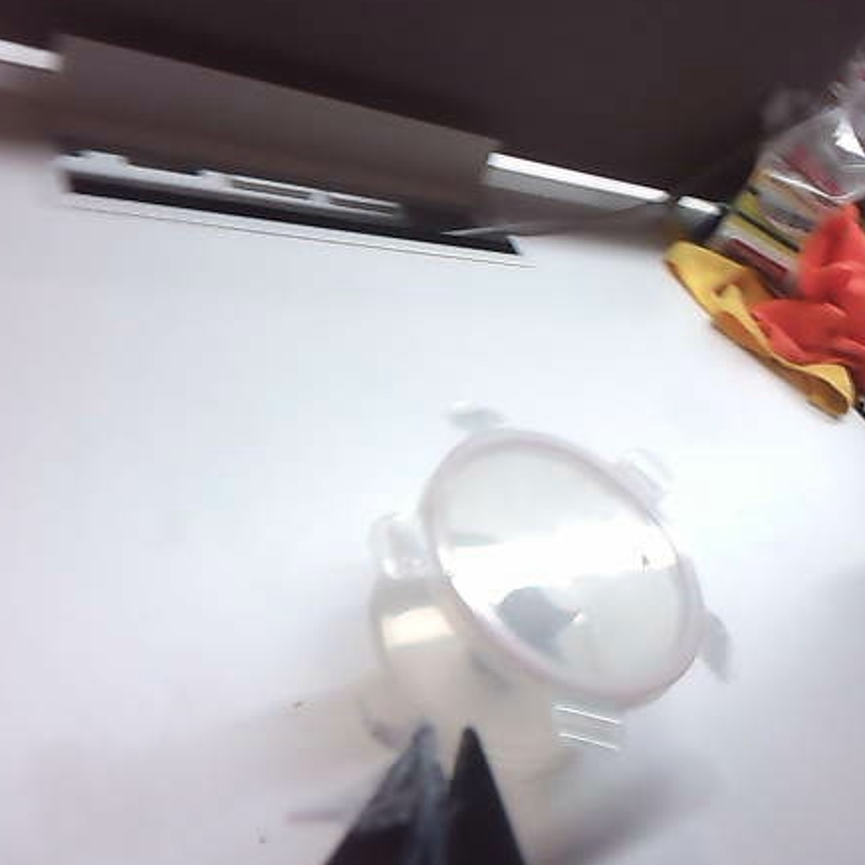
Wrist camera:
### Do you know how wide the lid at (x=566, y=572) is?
0.155 metres

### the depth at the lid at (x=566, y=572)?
0.464 metres

